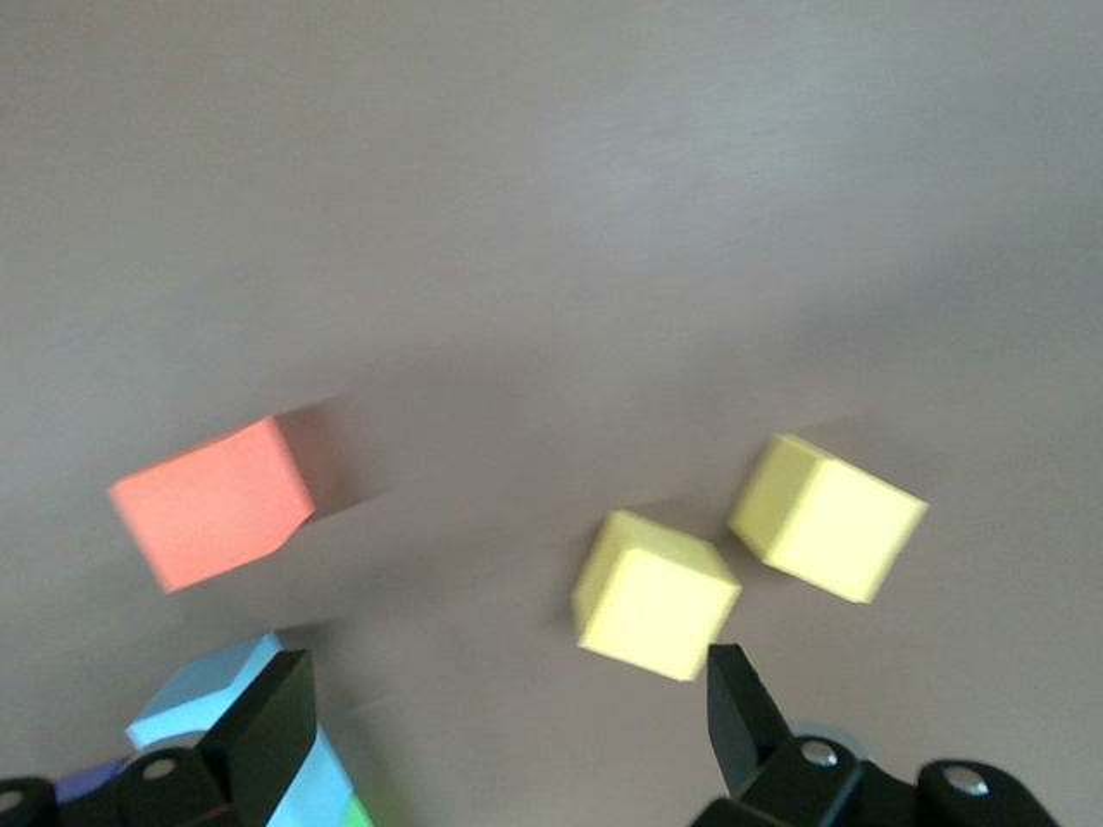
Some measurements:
Placing cropped thumbnails of the yellow cube @ [657, 593] and the orange block @ [212, 509] side by side in their original left-to-right order, which would be at the left end, the yellow cube @ [657, 593] or the orange block @ [212, 509]?
The orange block
For an arm entering from the left edge of the camera's view, which of the yellow cube @ [657, 593] or the orange block @ [212, 509] is first in line?
The orange block
Compared with the orange block @ [212, 509], does the light blue block @ [204, 688] have more room between it and the photo's bottom edge?
No
If the robot must leave behind whichever item appears nearer the bottom of the photo, which of the light blue block @ [204, 688] or the orange block @ [212, 509] does it take?
The orange block
